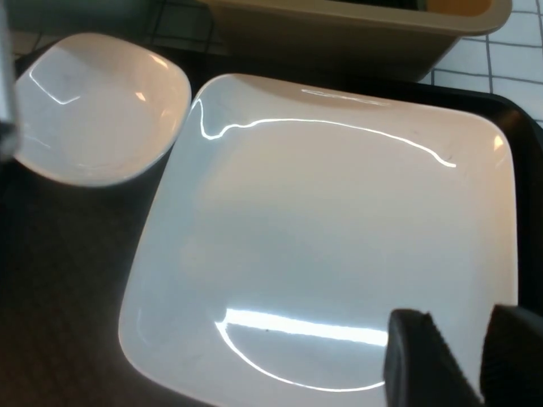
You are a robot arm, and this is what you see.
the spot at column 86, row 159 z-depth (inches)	15.0
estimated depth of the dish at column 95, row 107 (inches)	15.9
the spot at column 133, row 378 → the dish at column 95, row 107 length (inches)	8.3
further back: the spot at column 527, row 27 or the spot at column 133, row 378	spot at column 527, row 27
